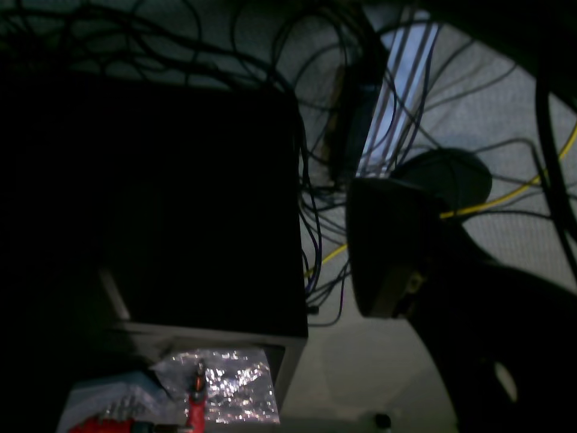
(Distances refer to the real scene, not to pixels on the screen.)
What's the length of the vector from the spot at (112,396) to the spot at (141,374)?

29 millimeters

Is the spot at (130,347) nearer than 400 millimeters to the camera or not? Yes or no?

yes

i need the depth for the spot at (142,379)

265 millimeters

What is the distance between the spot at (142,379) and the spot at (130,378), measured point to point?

10 millimeters

